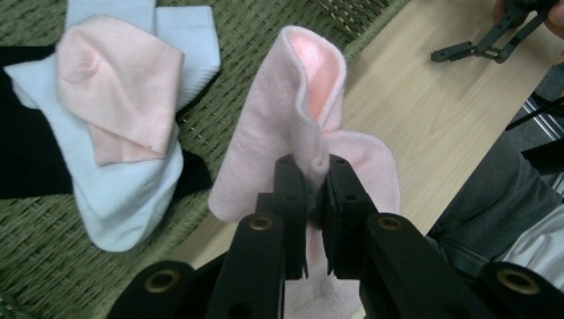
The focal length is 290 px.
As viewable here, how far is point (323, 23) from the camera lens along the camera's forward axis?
30.1cm

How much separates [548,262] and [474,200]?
108mm

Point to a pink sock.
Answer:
(293, 120)

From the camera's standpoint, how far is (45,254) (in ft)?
0.734

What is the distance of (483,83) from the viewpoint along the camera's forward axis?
35.3 cm

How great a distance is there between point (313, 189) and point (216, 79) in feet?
0.672

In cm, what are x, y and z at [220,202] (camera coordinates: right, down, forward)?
(-2.8, 2.0, 13.2)

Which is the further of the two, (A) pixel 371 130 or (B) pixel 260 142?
(A) pixel 371 130

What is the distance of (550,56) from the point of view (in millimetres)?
382

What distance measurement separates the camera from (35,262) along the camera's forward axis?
0.221m

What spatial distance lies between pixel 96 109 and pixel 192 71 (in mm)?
81

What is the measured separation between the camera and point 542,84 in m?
1.245

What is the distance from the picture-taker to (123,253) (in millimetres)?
237

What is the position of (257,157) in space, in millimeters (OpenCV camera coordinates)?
(-10, -1, 119)

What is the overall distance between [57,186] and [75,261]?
0.199 ft

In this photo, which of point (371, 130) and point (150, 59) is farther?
point (371, 130)

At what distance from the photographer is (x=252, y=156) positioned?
120 millimetres

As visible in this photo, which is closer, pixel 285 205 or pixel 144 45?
pixel 285 205
